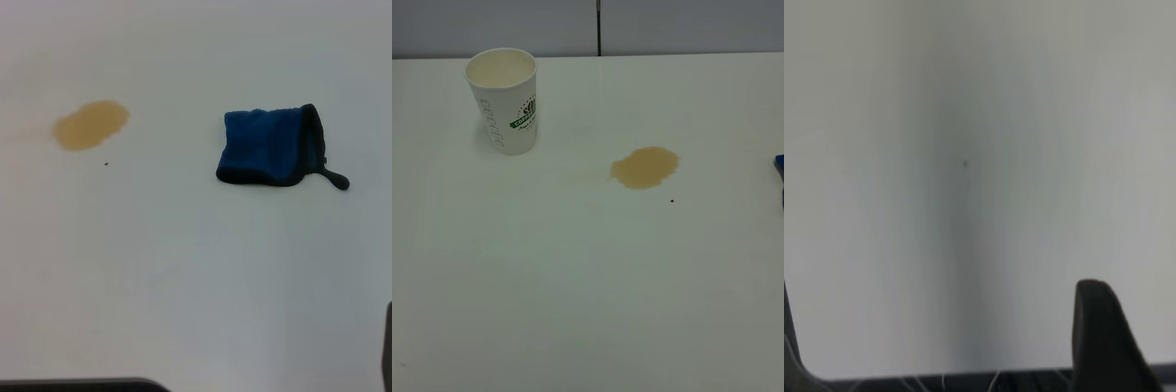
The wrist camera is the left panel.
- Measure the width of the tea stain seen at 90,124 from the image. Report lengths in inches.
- 3.6in wide.
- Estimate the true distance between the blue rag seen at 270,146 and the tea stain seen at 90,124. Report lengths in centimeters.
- Straight line: 22.8cm.
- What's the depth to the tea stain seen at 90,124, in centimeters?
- It's roughly 62.0cm from the lens.
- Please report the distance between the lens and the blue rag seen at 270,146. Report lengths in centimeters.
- Close to 57.6cm.
